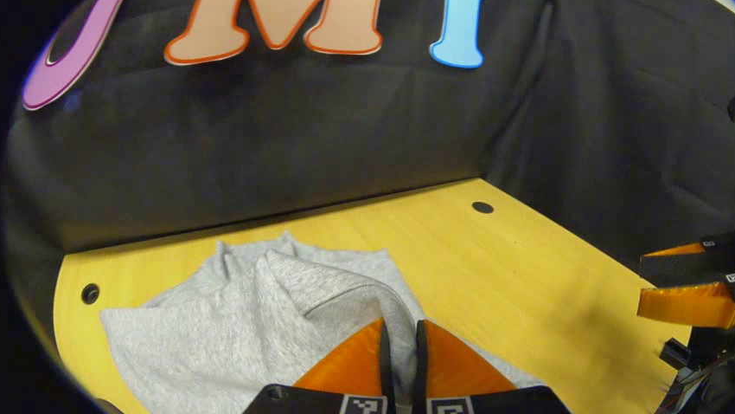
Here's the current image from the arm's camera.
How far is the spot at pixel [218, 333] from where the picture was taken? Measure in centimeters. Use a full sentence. The spot at pixel [218, 333] has a depth from the camera of 24.4 centimeters.
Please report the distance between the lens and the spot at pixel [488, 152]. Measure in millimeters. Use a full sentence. From where the picture was taken, the spot at pixel [488, 152] is about 671 millimeters away.
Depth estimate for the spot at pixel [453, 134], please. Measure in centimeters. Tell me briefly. The depth of the spot at pixel [453, 134] is 57.2 centimeters.
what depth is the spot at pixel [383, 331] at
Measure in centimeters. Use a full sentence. The spot at pixel [383, 331] lies at roughly 11.5 centimeters from the camera.
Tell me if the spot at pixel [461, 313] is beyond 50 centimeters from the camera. No
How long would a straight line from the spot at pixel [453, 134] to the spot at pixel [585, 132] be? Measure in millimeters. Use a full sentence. The vector from the spot at pixel [453, 134] to the spot at pixel [585, 132] has a length of 368 millimeters.
